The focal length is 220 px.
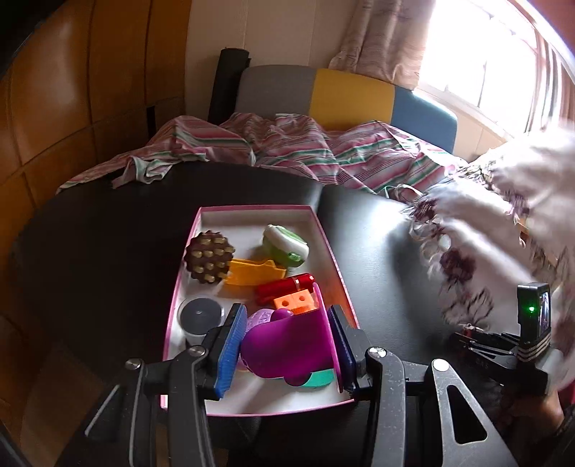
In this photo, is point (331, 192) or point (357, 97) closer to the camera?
point (331, 192)

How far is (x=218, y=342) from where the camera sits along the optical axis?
8.2 centimetres

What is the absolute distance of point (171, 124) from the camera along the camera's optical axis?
608 mm

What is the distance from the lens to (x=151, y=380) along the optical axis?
6.1cm

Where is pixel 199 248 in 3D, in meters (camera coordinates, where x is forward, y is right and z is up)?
(0.240, -0.098, 0.003)

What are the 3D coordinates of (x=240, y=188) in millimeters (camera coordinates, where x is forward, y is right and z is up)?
(469, -100, 139)

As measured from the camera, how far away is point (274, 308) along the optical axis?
23.8 centimetres

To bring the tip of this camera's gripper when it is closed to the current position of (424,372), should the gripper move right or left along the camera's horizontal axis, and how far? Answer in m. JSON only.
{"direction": "right", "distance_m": 0.054}

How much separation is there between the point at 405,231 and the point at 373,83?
82.0 centimetres

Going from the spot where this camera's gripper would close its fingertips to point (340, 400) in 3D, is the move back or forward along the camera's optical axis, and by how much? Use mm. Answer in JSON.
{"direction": "forward", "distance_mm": 46}

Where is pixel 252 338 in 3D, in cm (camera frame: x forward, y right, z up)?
(9.8, -1.5, -4.1)

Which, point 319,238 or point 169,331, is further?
point 319,238

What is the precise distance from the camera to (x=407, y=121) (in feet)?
2.560

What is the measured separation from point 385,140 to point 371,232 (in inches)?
20.49

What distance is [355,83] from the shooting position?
76.1cm

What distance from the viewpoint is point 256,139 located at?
28.59 inches

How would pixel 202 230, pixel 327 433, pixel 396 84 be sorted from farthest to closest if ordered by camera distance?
1. pixel 396 84
2. pixel 202 230
3. pixel 327 433

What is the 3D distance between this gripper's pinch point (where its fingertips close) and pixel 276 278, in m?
0.125

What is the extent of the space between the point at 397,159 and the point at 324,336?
74.3cm

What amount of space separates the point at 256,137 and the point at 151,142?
0.406 meters

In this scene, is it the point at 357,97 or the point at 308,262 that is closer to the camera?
the point at 308,262

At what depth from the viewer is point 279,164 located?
2.103ft

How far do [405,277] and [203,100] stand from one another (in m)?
1.511

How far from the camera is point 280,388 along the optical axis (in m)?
0.183

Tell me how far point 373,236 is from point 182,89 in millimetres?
1493

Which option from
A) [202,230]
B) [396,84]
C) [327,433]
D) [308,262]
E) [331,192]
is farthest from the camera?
[396,84]

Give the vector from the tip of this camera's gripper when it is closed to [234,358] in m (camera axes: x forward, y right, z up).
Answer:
(-0.044, -0.022, -0.012)
